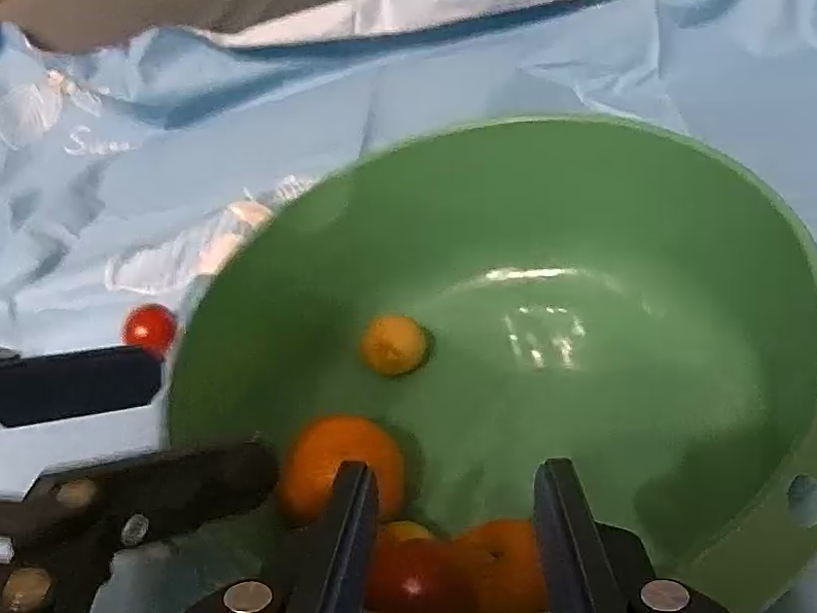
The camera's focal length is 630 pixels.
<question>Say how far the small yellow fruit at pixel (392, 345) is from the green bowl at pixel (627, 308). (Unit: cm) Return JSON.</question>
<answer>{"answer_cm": 9.8}</answer>
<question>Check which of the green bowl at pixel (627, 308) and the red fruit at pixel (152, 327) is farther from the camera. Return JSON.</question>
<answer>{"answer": "red fruit"}</answer>
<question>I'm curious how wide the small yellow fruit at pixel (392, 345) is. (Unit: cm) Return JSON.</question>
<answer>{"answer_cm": 2.7}</answer>
